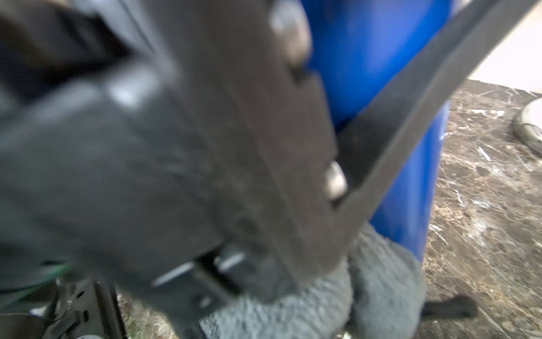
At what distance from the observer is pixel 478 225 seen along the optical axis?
237 millimetres

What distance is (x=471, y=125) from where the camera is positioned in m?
0.326

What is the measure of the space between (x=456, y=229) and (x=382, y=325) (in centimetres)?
26.7

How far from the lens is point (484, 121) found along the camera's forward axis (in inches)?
12.86

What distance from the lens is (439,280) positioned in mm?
212

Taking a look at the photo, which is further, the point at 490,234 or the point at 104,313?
the point at 104,313

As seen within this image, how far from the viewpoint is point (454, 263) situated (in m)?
0.219

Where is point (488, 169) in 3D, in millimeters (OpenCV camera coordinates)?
(320, 1, 276)

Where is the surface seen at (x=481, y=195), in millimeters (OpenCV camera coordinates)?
(289, 35, 257)

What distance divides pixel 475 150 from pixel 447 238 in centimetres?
16.1

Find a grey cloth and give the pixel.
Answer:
(322,293)

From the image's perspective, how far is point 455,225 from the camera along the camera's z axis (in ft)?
0.793

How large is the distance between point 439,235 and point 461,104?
0.269m

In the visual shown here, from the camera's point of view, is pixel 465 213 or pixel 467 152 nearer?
pixel 465 213

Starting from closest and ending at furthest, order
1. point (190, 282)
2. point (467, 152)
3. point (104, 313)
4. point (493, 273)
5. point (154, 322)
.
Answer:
point (190, 282)
point (154, 322)
point (493, 273)
point (104, 313)
point (467, 152)

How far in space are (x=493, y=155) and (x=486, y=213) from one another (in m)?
0.105

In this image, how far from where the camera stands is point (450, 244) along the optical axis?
0.231 meters

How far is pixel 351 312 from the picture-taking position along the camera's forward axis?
0.064 metres
